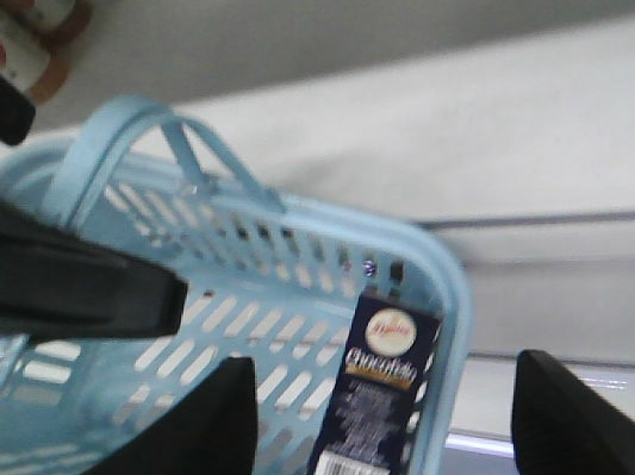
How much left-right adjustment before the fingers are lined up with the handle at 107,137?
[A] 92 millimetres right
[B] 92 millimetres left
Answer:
[B] 92 millimetres left
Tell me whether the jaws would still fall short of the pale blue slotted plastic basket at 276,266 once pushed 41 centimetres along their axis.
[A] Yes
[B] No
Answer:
[B] No
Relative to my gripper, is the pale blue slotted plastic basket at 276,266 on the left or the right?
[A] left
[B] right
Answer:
[A] left
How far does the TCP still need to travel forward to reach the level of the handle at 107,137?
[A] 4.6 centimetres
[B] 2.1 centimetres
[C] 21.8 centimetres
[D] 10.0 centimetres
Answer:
[D] 10.0 centimetres
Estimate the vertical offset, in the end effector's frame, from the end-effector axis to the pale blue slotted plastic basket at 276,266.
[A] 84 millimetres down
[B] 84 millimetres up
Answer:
[A] 84 millimetres down
